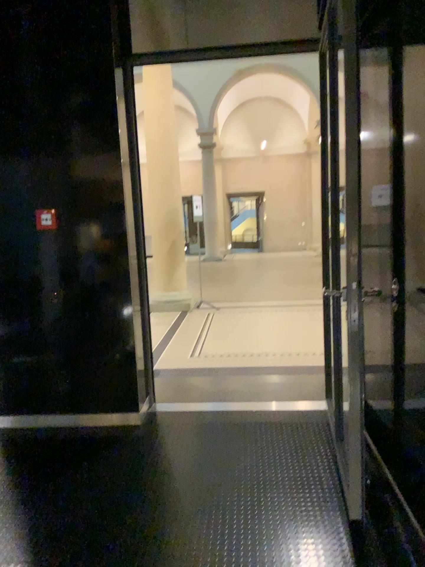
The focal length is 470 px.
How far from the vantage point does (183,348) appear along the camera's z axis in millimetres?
4934

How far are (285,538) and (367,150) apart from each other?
202cm

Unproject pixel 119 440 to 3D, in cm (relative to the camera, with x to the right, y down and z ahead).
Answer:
(-60, 107, 310)

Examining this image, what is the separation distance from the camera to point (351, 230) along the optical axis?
197cm

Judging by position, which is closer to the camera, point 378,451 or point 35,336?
point 378,451

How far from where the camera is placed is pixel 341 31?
98.6 inches

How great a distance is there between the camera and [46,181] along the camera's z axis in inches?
123

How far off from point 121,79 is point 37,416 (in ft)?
7.82

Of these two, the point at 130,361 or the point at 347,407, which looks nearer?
the point at 347,407

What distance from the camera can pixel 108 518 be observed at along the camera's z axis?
2.35 meters

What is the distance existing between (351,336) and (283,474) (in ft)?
3.44

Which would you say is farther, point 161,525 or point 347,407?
point 161,525

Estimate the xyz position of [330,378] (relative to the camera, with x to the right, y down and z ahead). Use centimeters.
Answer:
(83, 71, 331)

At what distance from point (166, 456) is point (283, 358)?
1.93 meters

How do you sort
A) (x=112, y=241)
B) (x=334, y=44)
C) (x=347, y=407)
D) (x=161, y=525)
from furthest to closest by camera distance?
1. (x=112, y=241)
2. (x=334, y=44)
3. (x=161, y=525)
4. (x=347, y=407)

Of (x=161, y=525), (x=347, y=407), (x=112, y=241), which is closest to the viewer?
(x=347, y=407)

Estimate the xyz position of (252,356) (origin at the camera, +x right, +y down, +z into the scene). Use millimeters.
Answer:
(399, 775, 4609)

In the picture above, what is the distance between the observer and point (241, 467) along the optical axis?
272 cm

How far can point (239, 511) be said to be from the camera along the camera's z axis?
2332 mm

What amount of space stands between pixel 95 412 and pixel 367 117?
262 cm

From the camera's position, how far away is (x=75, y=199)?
3141 mm

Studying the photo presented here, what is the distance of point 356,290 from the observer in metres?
2.02

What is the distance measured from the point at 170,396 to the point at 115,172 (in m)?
1.84
